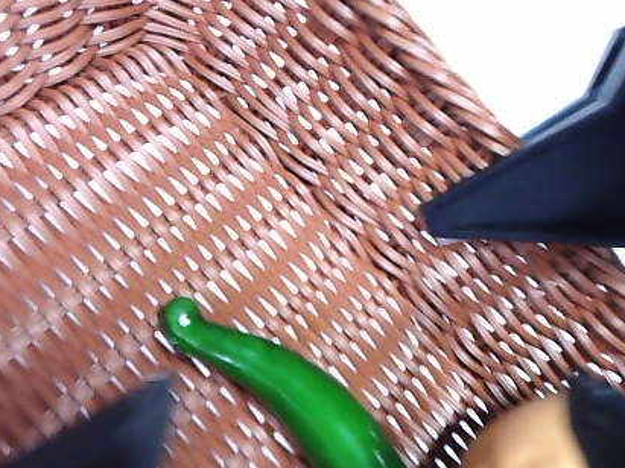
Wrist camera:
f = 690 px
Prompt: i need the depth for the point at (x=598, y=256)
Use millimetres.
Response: I'd say 214 millimetres.

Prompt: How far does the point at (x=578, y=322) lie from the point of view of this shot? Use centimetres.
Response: I'd say 22.7 centimetres.

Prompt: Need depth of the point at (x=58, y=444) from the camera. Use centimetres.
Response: 9.8 centimetres, roughly.

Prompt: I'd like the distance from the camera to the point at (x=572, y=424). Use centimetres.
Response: 12.0 centimetres, roughly.

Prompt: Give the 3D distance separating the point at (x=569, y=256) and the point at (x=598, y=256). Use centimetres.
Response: Approximately 0.9 centimetres.

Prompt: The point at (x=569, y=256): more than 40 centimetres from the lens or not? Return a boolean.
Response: false

